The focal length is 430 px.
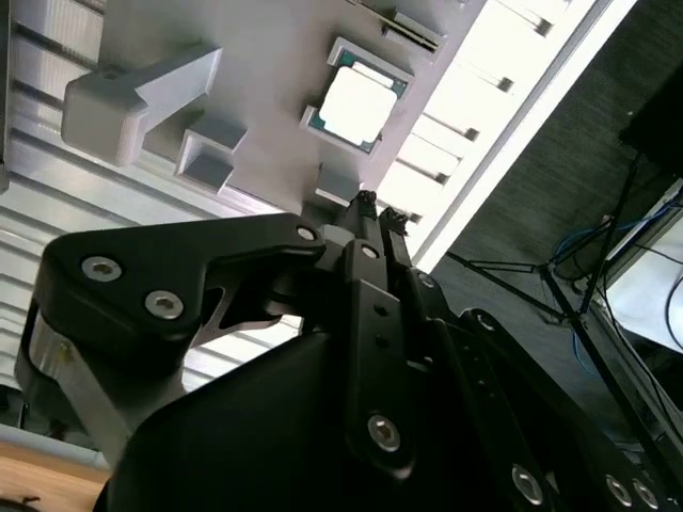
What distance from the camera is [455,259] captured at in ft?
4.165

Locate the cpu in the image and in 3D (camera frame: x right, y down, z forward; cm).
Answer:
[358,104], at (1.2, -10.0, 28.3)

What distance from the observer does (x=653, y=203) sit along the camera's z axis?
118.9 cm

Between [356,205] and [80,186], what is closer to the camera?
[356,205]

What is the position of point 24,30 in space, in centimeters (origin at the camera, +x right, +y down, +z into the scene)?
(-21.8, -15.4, 28.9)

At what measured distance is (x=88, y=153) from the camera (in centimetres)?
18.0

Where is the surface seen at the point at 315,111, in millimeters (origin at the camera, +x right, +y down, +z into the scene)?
(-17, -98, 291)

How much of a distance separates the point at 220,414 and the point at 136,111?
15.3cm

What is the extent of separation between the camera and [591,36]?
0.896ft

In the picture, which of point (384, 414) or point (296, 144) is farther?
point (296, 144)

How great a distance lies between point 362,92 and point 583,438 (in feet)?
0.799

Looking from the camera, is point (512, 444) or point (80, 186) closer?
point (512, 444)

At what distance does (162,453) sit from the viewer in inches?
2.08

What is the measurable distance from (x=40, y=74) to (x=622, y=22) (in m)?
1.196

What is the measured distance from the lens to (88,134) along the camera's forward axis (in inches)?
6.86

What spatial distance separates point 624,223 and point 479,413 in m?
1.239

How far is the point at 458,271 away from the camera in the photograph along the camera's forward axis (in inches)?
55.15

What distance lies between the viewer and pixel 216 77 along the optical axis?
11.52 inches
